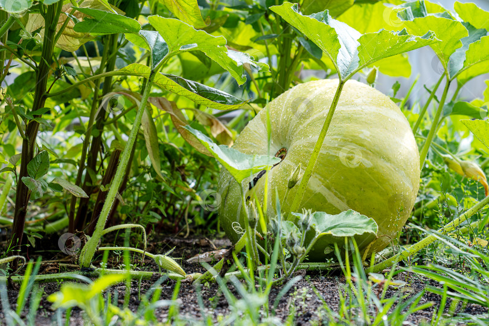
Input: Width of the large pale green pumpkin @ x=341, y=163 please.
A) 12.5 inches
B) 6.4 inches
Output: A
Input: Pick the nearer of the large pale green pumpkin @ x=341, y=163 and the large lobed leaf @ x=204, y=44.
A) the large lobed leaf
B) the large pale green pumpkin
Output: A
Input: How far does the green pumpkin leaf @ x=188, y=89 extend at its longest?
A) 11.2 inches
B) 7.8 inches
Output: B
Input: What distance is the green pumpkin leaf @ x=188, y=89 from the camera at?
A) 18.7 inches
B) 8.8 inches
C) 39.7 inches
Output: C
